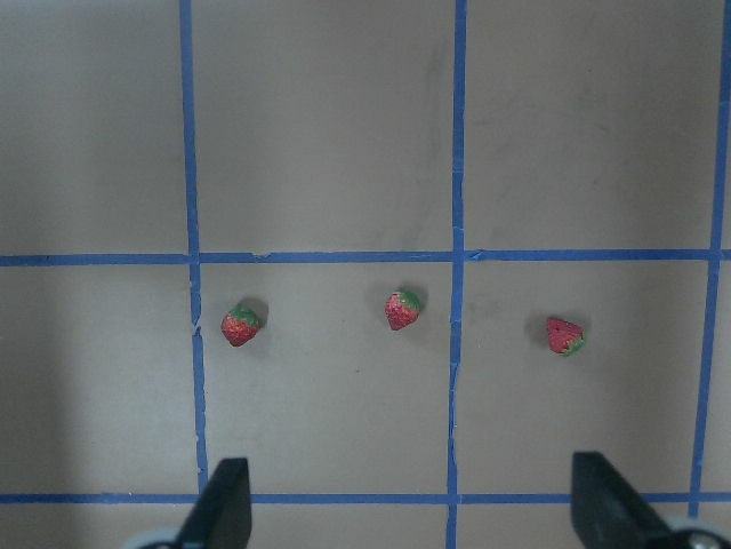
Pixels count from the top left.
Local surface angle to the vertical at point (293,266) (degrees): 90
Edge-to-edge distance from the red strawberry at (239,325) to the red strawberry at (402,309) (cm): 11
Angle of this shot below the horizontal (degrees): 83
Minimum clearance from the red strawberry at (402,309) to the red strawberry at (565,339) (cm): 12
